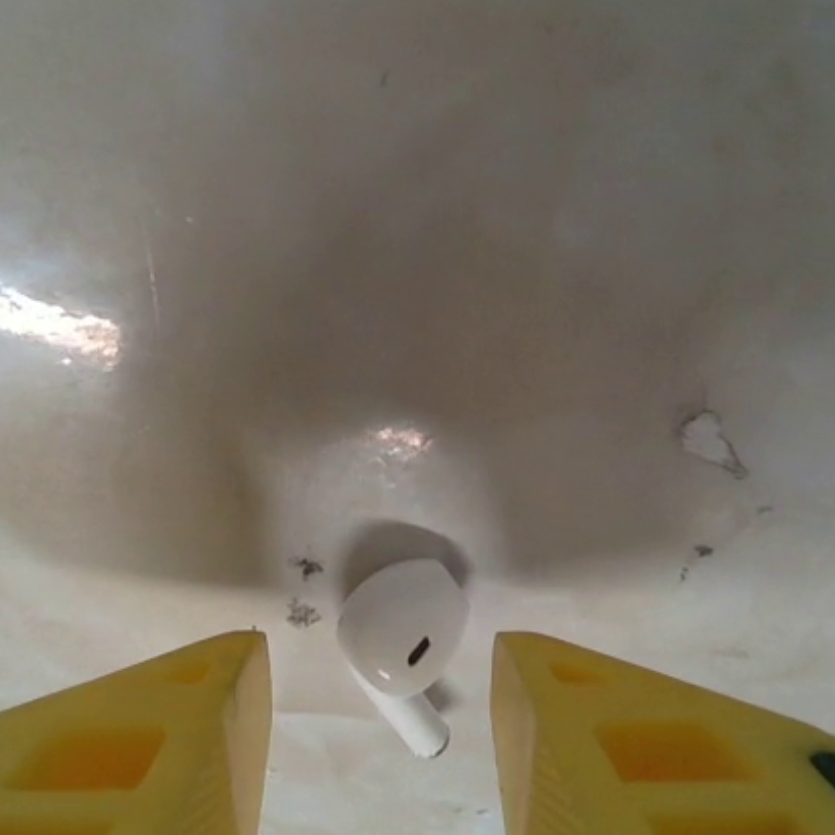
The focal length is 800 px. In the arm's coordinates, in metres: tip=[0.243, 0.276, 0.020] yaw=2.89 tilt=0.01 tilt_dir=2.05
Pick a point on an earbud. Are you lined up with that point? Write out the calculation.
Earbud: at (403, 628)
Going straight down, the gripper lands at: (383, 665)
Gap right in the image ≈ 0.002 m
Gap up in the image ≈ 0.004 m
Image right, in the arm's axes = (cos(yaw), sin(yaw)) = (cos(2.89), sin(2.89)) = (-0.969, 0.249)
Image up, in the arm's axes = (-sin(yaw), cos(yaw)) = (-0.249, -0.969)
Move = gap right × image right + gap up × image up = 0.002 × (-0.969, 0.249) + 0.004 × (-0.249, -0.969) = (-0.003, -0.003) m
Target = tip + move = (0.243, 0.276) + (-0.003, -0.003) = (0.240, 0.273) m
Length of the move = √((-0.003)² + (-0.003)²) = 0.004 m
Lined up (within 0.02 m)? 0.004 < 0.02, so yes
